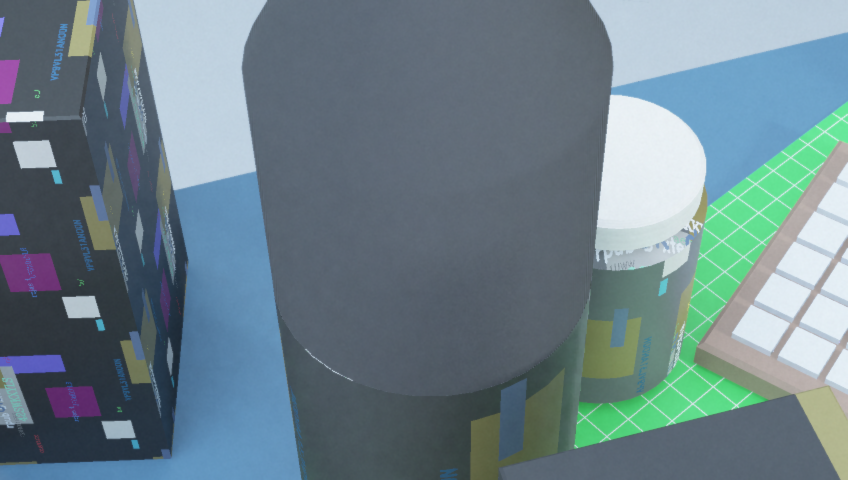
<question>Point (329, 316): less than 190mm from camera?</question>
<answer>No.</answer>
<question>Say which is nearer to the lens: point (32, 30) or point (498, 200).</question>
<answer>Point (498, 200).</answer>
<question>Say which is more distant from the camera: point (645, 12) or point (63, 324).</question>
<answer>Point (645, 12).</answer>
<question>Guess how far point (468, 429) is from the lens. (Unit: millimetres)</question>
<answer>406mm.</answer>
